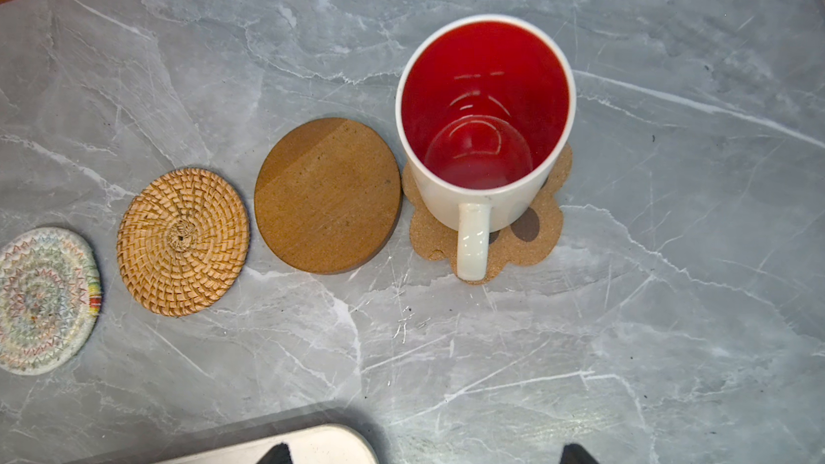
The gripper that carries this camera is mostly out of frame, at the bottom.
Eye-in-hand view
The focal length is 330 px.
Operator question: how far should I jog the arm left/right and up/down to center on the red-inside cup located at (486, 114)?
0.039 m right / 0.076 m up

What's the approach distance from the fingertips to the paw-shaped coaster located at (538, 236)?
0.150 m

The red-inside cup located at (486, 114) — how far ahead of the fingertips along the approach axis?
0.180 m

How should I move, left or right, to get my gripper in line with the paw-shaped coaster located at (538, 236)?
right

